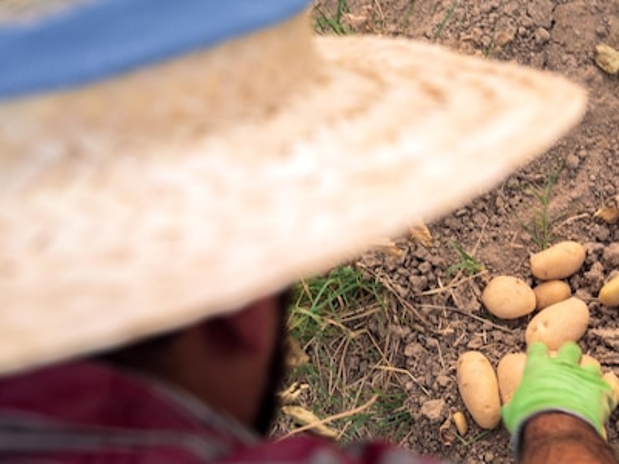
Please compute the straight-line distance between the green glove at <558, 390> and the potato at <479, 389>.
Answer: 0.3ft
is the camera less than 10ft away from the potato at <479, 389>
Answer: yep
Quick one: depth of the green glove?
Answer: 4.0ft
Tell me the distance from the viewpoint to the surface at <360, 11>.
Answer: 4.8ft
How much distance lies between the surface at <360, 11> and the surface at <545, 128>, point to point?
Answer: 2.2ft
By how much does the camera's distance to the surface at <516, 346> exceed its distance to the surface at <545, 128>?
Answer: 1.6ft
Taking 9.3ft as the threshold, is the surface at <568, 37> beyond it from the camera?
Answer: nope
